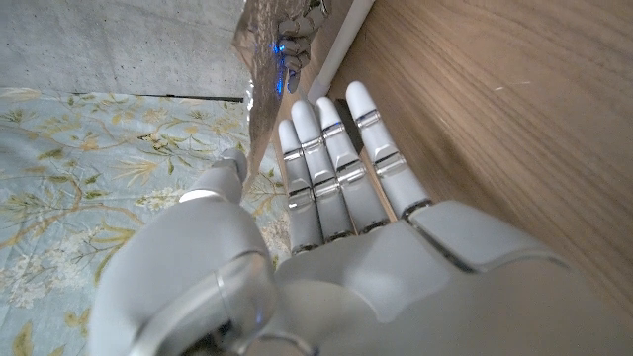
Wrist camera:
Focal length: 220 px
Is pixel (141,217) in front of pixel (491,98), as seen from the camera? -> No.
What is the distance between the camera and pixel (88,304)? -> About 14.0 inches.
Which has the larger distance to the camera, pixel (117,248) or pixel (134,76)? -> Pixel (134,76).
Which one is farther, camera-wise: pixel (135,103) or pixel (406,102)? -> Pixel (135,103).
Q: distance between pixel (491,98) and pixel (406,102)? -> About 3.7 inches.
